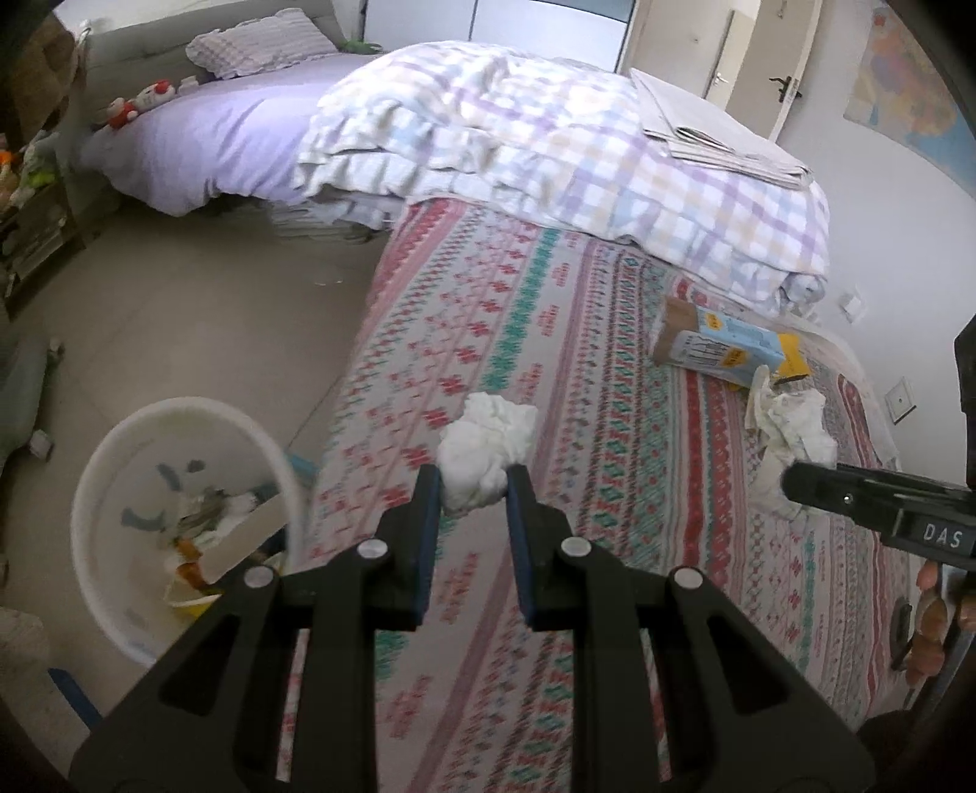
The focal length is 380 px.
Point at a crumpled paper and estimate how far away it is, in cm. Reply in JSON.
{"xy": [792, 420], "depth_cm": 13.3}
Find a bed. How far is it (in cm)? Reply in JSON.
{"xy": [632, 488], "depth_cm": 21.6}
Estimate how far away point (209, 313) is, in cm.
63.7
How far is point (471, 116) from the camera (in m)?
0.343
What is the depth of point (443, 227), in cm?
35.1
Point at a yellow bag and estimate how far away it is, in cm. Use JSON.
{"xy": [792, 361], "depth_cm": 28.2}
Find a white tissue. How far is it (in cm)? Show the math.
Location: (484, 448)
Endpoints: (464, 514), (500, 395)
Size in pixels = √((500 - 464)² + (514 - 395)²) = 124 px
Actual size ≈ 4.3 cm
Distance from the camera = focal length · actual size / size in pixels = 380 · 4.3 / 124 = 13.2 cm
